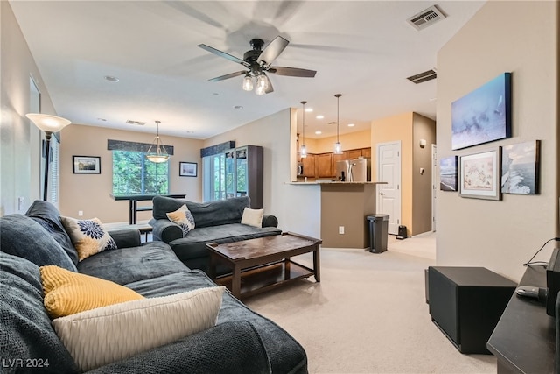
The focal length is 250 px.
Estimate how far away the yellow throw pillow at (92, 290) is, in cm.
86.0
